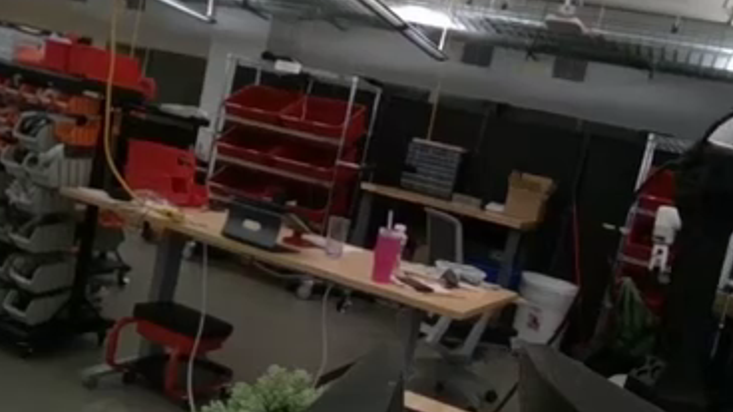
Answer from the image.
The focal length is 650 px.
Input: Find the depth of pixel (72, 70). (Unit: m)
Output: 3.058m
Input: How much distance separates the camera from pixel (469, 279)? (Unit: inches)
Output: 96.0in
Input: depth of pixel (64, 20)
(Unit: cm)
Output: 533.4cm
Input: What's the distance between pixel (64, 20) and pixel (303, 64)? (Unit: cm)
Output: 191.5cm
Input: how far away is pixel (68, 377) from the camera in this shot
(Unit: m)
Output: 2.842m
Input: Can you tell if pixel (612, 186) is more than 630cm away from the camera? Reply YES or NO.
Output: NO
